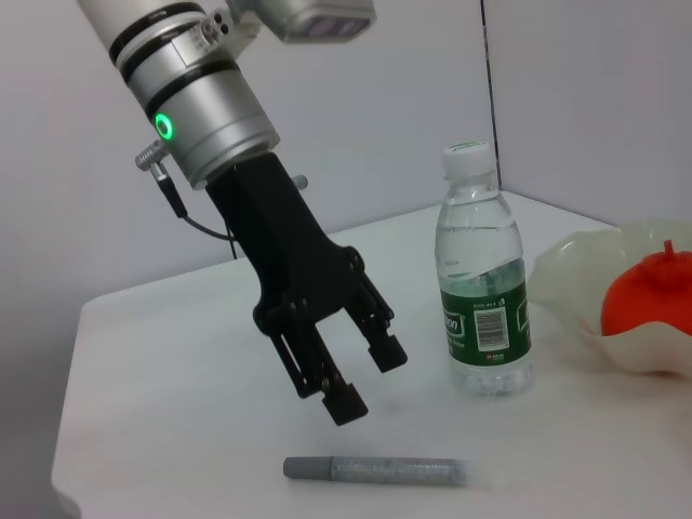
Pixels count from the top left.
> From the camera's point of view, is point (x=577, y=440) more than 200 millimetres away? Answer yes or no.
yes
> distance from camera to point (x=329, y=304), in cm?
I'd say 37.0 centimetres.
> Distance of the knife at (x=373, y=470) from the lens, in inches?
Its depth is about 15.7 inches.
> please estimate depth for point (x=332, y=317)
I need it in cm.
It's 64.6 centimetres away.
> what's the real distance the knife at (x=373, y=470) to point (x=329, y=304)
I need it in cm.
Roughly 11.0 centimetres.
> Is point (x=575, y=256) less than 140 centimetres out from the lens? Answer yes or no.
yes
